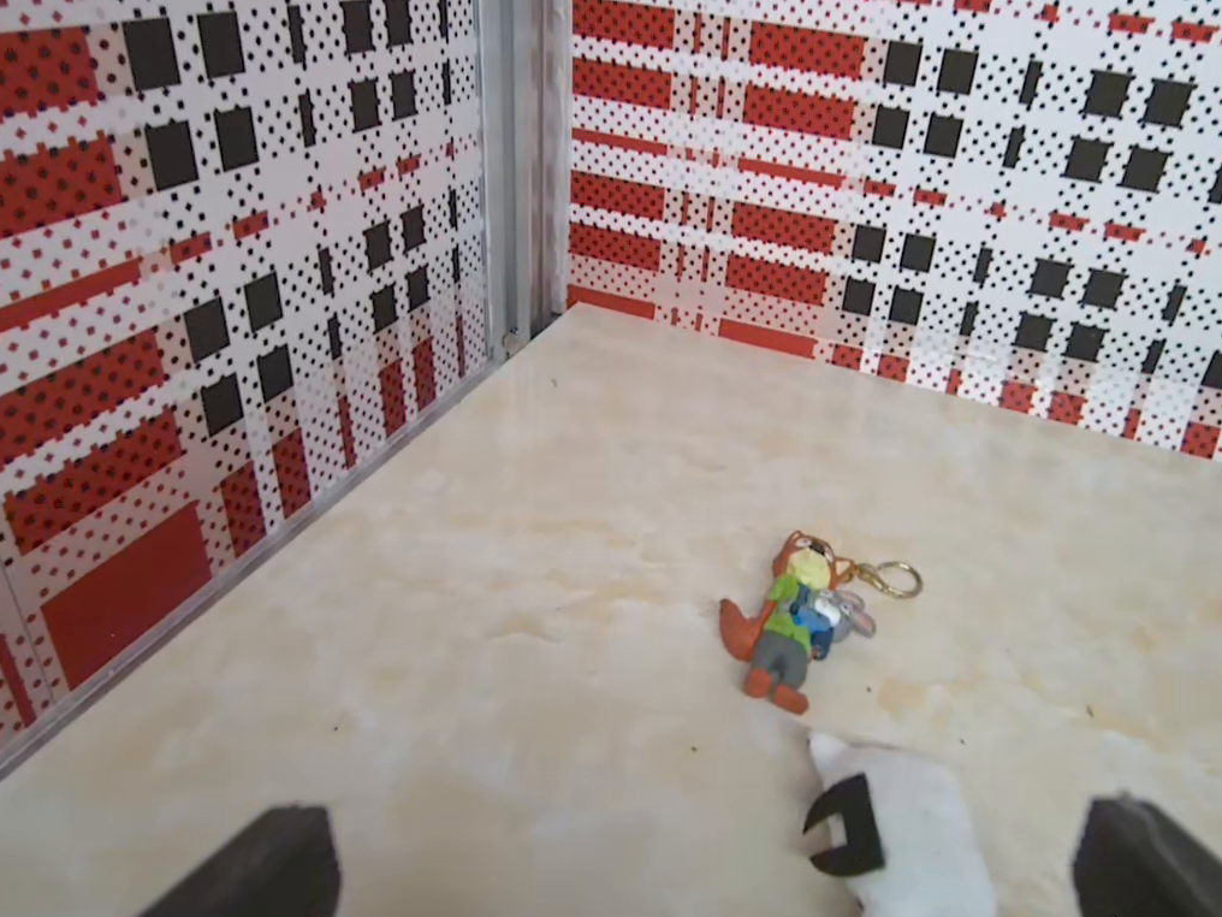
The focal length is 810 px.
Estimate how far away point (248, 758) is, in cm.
24.7
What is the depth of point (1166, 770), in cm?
27.9
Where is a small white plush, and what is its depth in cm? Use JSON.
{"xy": [911, 863], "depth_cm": 21.4}
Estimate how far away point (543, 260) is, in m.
0.56
